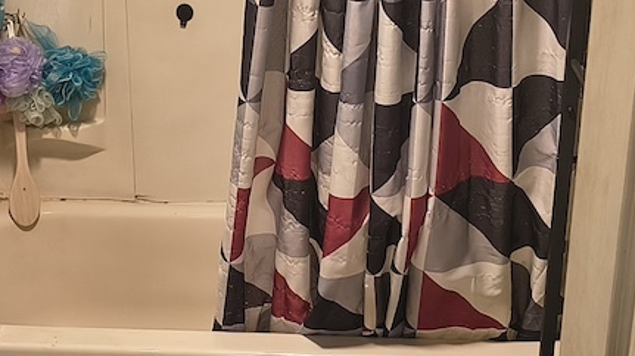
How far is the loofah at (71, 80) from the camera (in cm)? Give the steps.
Edge pixels: (45, 26), (66, 124)
Physical size ≈ 22.6 cm
Size in the image = √((66 − 45)² + (124 − 26)²) = 100 px
Focal length ≈ 1310 px
Distance = focal length × physical size ÷ size in the image = 1310 × 22.6 ÷ 100 = 296.1 cm
